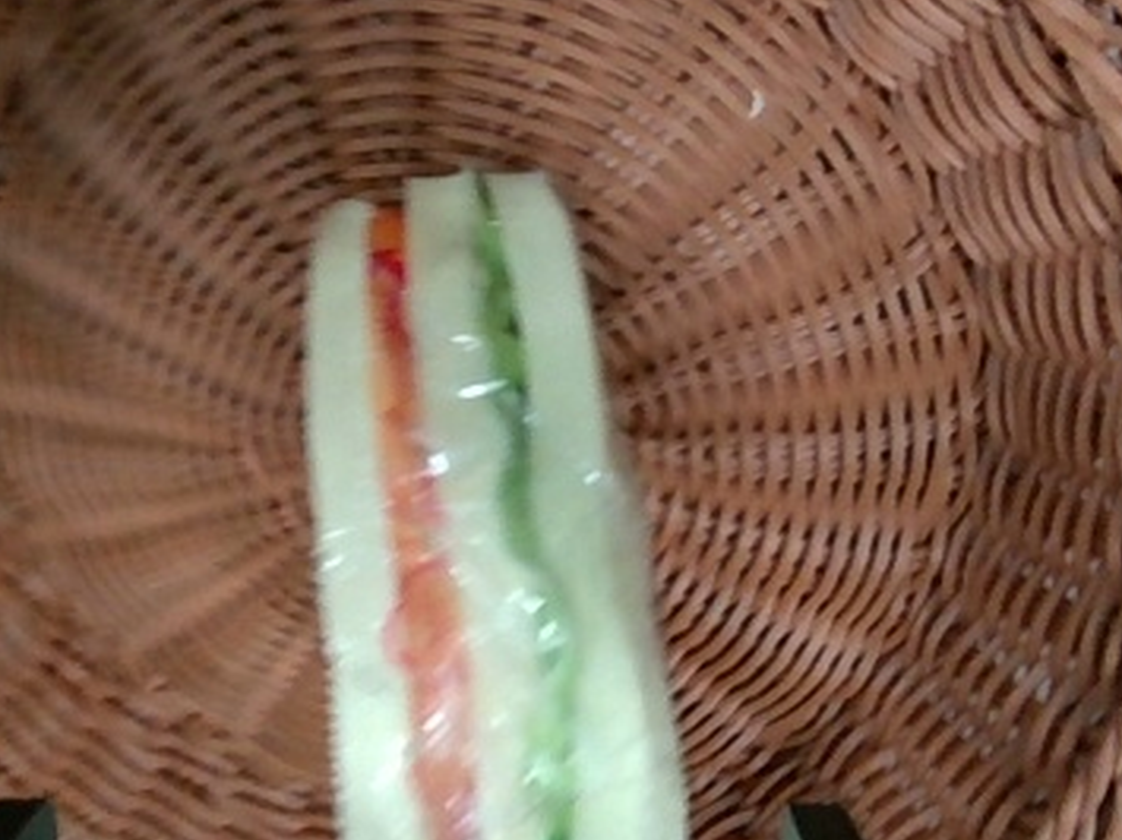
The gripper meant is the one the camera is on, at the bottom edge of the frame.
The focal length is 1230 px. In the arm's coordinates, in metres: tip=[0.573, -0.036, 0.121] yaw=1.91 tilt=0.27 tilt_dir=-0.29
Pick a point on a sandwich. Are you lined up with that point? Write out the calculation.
Sandwich: at (488, 693)
Where the gripper would land: (460, 727)
Error right in the image ≈ 0.003 m
Error up in the image ≈ 0.003 m
Image right, in the arm's axes = (cos(yaw), sin(yaw)) = (cos(1.91), sin(1.91)) = (-0.333, 0.943)
Image up, in the arm's axes = (-sin(yaw), cos(yaw)) = (-0.943, -0.333)
Move = error right * image right + error up * image up = 0.003 * (-0.333, 0.943) + 0.003 * (-0.943, -0.333) = (-0.004, 0.002) m
New position = tip + move = (0.573, -0.036) + (-0.004, 0.002) = (0.569, -0.034) m
Length of the move = sqrt((-0.004)^2 + 0.002^2) = 0.004 m
Lined up (within 0.02 m)? 0.004 < 0.02, so yes
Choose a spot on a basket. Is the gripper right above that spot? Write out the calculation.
Basket: at (927, 282)
Where the gripper would land: (460, 727)
Error right in the image ≈ 0.075 m
Error up in the image ≈ 0.047 m
Image right, in the arm's axes = (cos(yaw), sin(yaw)) = (cos(1.91), sin(1.91)) = (-0.333, 0.943)
Image up, in the arm's axes = (-sin(yaw), cos(yaw)) = (-0.943, -0.333)
Move = error right * image right + error up * image up = 0.075 * (-0.333, 0.943) + 0.047 * (-0.943, -0.333) = (-0.069, 0.055) m
New position = tip + move = (0.573, -0.036) + (-0.069, 0.055) = (0.504, 0.019) m
Length of the move = sqrt((-0.069)^2 + 0.055^2) = 0.088 m
Lined up (within 0.02 m)? 0.088 >= 0.02, so no
